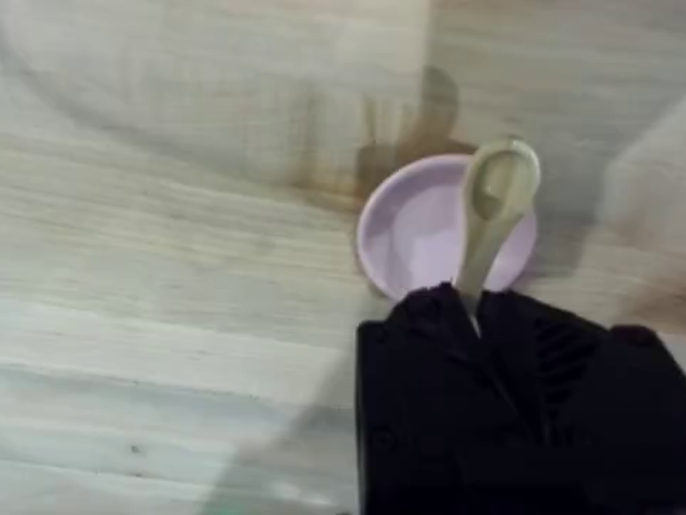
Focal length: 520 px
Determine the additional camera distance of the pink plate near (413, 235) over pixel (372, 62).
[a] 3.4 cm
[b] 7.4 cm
a
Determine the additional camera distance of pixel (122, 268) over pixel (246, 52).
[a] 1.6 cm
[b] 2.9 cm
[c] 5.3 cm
c
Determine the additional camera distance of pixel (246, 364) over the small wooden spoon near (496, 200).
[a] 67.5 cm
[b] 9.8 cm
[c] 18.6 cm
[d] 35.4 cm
b
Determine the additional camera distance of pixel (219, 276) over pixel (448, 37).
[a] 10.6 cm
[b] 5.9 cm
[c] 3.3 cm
b
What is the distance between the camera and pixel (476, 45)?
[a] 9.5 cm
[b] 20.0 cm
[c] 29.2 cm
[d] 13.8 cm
b
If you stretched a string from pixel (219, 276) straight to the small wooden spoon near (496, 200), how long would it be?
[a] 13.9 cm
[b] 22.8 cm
a
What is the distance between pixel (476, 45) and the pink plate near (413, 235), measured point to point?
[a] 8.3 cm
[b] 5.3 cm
a
